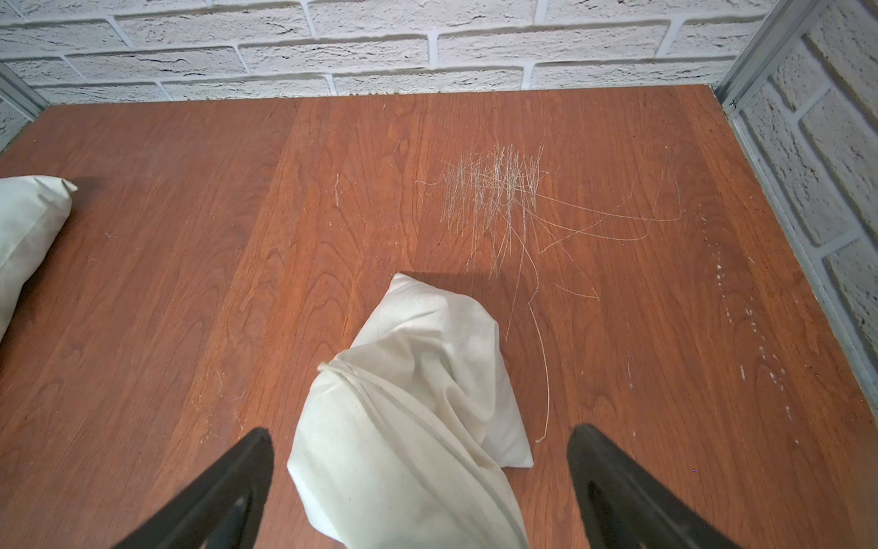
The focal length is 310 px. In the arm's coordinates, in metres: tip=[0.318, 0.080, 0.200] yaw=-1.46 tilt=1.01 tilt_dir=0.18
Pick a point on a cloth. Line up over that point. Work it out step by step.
Cloth: at (409, 427)
Where the gripper would land: (442, 457)
Error right in the image ~ -0.019 m
Error up in the image ~ 0.013 m
Image right, in the arm's axes = (cos(yaw), sin(yaw)) = (cos(-1.46), sin(-1.46)) = (0.111, -0.994)
Image up, in the arm's axes = (-sin(yaw), cos(yaw)) = (0.994, 0.111)
Move = error right * image right + error up * image up = -0.019 * (0.111, -0.994) + 0.013 * (0.994, 0.111) = (0.011, 0.020) m
Goal = tip + move = (0.318, 0.080) + (0.011, 0.020) = (0.329, 0.100) m
Length of the move = sqrt(0.011**2 + 0.020**2) = 0.023 m
Lined up already (within 0.02 m)? 0.023 >= 0.02, so no
